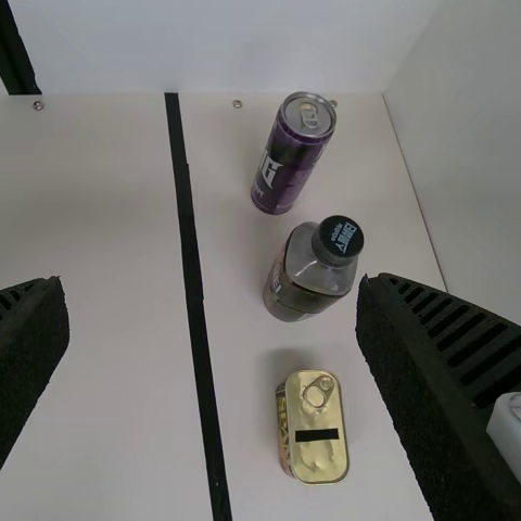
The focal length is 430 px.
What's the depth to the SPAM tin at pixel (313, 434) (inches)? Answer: 15.6
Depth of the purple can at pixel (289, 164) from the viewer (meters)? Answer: 0.433
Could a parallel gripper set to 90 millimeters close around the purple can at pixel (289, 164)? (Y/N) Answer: Y
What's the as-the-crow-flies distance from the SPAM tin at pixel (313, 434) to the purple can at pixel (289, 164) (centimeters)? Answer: 26.3
